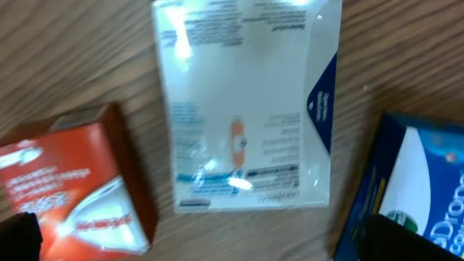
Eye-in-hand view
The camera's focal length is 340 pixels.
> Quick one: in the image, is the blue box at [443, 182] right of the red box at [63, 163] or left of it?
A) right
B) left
A
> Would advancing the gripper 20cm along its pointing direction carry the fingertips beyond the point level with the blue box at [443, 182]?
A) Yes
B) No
A
